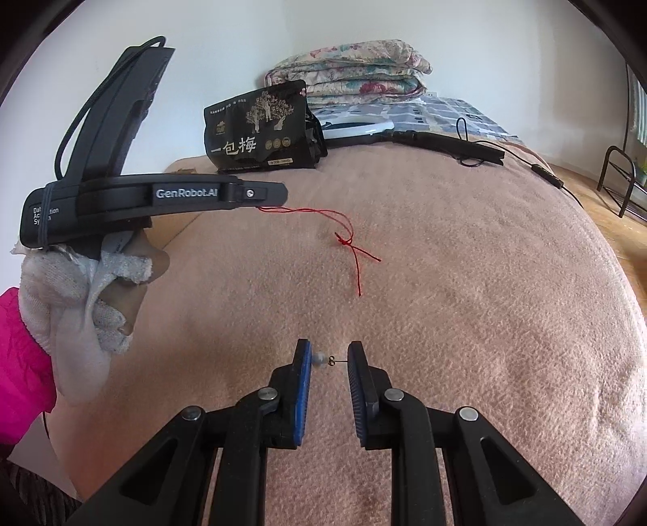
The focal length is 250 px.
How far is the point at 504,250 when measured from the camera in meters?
0.186

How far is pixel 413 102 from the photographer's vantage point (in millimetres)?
850

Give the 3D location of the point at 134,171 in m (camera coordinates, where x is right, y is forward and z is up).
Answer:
(-0.530, 0.493, 0.305)

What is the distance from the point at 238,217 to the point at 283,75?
101.1 cm

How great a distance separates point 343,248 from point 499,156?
340 millimetres

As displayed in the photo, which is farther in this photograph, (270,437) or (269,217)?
(269,217)

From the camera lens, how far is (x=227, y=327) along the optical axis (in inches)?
7.23

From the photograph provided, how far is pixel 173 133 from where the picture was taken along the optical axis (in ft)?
1.913

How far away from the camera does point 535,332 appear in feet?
0.425

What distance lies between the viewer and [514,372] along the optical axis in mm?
118

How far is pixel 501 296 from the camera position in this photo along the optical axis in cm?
15.8

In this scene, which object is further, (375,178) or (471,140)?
(471,140)

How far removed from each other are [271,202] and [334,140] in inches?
12.71

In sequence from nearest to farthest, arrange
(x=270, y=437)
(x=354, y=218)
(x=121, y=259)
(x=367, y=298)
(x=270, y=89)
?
(x=270, y=437), (x=121, y=259), (x=367, y=298), (x=354, y=218), (x=270, y=89)

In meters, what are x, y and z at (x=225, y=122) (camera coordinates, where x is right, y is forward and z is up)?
(-0.188, 0.375, 0.300)

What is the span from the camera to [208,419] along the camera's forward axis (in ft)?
0.215

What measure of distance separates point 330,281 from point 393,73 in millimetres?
1072

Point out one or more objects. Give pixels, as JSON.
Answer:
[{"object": "magenta sleeve", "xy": [20, 359]}]
